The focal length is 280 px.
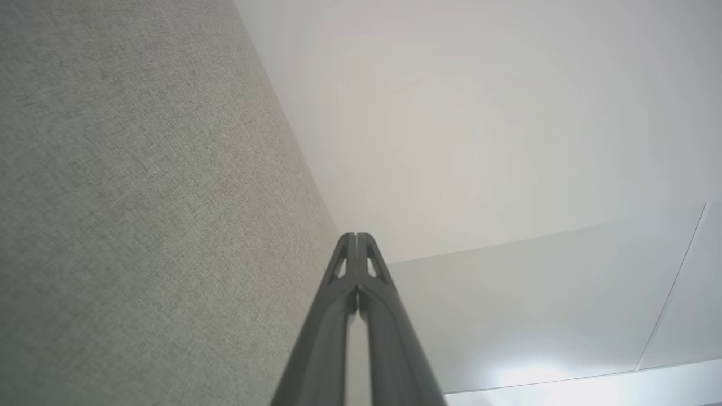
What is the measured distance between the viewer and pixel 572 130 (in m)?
0.49

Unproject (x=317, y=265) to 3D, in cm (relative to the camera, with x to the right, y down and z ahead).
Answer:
(-5.3, 8.8, 34.7)

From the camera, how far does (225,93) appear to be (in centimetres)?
25.0

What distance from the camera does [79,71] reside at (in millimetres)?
133

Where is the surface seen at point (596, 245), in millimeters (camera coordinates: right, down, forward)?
(528, 114, 612)

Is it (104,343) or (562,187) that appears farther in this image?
(562,187)

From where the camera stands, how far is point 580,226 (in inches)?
23.30

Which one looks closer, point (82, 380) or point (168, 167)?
point (82, 380)

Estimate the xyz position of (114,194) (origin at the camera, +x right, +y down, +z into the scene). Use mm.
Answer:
(-125, 0, 138)

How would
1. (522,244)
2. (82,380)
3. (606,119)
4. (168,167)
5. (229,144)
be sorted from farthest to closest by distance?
1. (522,244)
2. (606,119)
3. (229,144)
4. (168,167)
5. (82,380)

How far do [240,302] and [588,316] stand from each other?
92.2 cm

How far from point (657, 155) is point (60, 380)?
0.76m

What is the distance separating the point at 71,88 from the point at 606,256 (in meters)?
0.88

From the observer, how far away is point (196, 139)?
200mm

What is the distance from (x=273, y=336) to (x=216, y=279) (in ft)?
0.26

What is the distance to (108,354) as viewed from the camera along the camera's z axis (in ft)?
0.40

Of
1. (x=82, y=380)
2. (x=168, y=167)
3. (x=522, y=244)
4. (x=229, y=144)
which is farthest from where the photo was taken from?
(x=522, y=244)

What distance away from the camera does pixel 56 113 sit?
0.394ft

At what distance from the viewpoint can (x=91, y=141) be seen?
132mm

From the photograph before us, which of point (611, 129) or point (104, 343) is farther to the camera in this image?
point (611, 129)

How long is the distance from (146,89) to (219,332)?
162mm

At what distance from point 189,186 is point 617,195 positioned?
0.71 m

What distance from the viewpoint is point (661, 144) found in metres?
0.46
